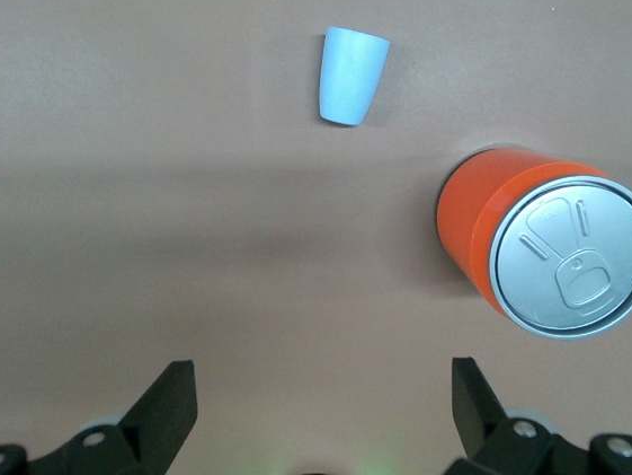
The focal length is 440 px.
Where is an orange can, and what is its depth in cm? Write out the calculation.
Position in the image: (551, 238)
Endpoints: (498, 310), (592, 168)
Apparent size = √((592 − 498)² + (310 − 168)²) = 170 px
Real size ≈ 16.1 cm
Depth = focal length × real size ÷ apparent size = 440 × 16.1 ÷ 170 = 41.7 cm
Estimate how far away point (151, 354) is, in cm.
64.7
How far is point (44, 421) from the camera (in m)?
0.666
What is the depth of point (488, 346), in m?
0.656
